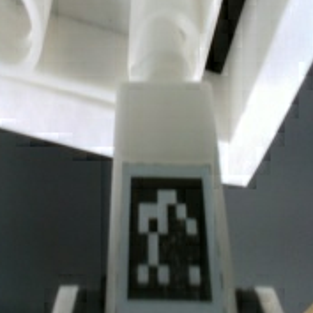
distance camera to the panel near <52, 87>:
127 mm
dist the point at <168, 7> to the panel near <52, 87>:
63 mm
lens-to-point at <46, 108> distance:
131 mm
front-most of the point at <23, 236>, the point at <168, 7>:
the point at <168, 7>
